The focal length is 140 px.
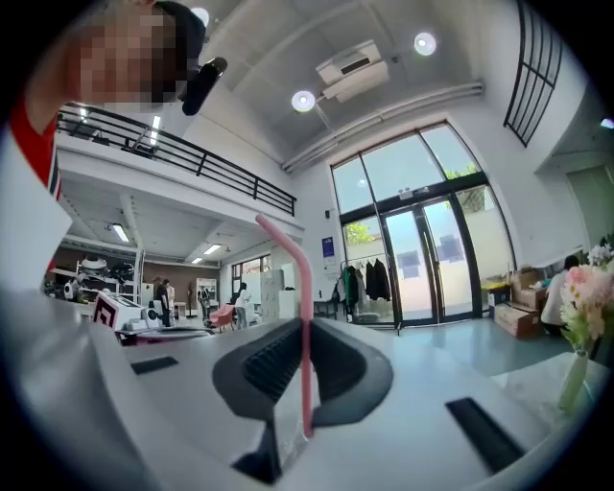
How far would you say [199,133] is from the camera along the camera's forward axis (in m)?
2.22

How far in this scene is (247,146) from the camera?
3.30 meters

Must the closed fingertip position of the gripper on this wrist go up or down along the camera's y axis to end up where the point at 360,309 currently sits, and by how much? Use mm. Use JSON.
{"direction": "down", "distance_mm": 1385}

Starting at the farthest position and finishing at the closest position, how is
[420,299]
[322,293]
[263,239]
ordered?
[263,239]
[322,293]
[420,299]

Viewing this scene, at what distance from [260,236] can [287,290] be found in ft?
5.78

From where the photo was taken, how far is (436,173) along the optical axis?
2369mm

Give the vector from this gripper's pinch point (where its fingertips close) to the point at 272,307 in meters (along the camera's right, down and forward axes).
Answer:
(-0.946, 1.595, 3.549)

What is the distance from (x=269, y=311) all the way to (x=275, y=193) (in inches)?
126.69

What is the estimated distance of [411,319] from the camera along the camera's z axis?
2.35 meters

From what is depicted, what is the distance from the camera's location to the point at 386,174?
309.0 cm

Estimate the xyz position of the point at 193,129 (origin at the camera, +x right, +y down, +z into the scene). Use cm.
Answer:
(-247.5, -250.0, 210.6)

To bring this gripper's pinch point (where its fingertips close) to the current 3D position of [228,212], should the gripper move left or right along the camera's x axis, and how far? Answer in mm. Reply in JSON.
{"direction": "left", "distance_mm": 1433}

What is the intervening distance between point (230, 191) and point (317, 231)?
214.9cm

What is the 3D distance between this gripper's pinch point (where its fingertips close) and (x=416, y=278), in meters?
3.23

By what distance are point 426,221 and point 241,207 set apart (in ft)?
12.16

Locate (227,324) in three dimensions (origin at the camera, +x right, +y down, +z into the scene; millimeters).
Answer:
(-2693, 2630, 4129)

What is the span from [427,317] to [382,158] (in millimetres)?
3832

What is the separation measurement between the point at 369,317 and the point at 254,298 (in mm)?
3974

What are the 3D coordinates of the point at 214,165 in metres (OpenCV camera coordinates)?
(-1.866, -1.602, 2.360)

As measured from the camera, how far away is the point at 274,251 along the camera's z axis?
4.49 metres

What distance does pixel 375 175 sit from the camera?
10.617ft

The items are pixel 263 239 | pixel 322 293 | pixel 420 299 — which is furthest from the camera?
pixel 263 239

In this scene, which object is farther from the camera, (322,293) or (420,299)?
(322,293)

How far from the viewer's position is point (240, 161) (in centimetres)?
303.3

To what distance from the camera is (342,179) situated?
3780 millimetres

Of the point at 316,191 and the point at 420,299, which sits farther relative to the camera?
the point at 316,191
